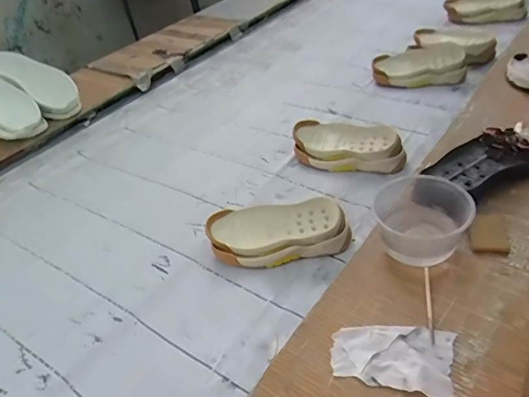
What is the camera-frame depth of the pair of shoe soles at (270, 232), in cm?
71.1
